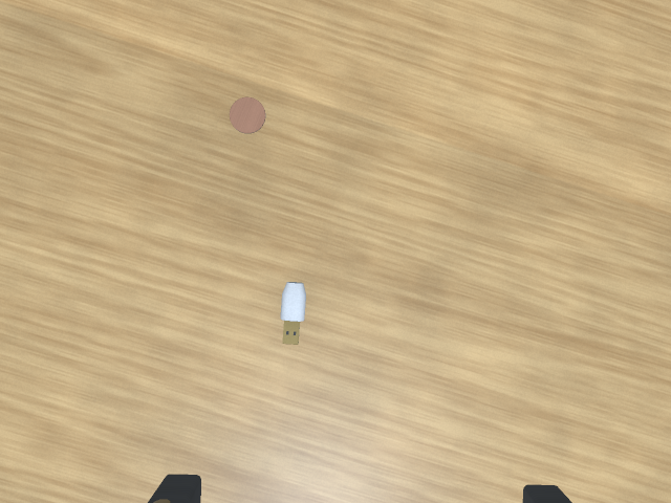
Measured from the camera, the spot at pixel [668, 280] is 12.4 inches away.
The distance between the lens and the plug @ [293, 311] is 11.7 inches.
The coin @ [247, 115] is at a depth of 11.9 inches.
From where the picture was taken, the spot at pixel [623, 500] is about 12.5 inches away.
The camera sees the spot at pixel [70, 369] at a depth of 12.0 inches.
